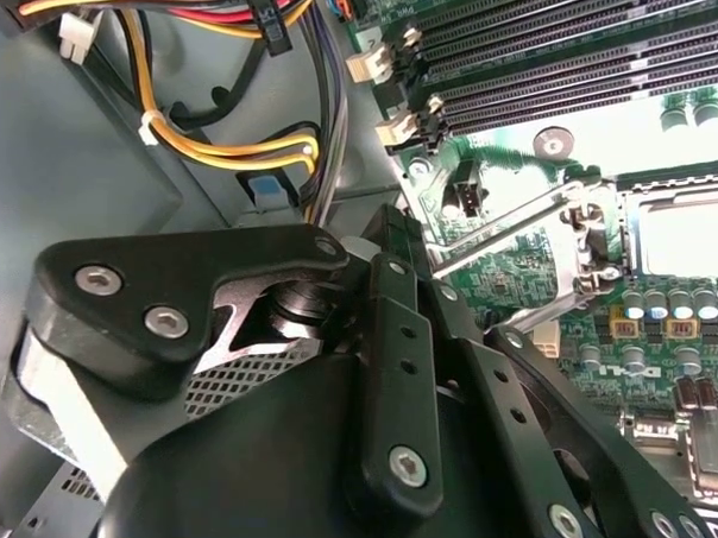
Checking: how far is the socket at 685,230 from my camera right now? About 0.140 m.
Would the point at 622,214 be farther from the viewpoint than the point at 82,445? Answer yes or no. Yes.
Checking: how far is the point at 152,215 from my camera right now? About 0.199 m.
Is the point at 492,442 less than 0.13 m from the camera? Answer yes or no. Yes.
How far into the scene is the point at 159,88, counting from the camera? About 0.187 m.
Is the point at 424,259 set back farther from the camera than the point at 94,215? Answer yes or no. No.
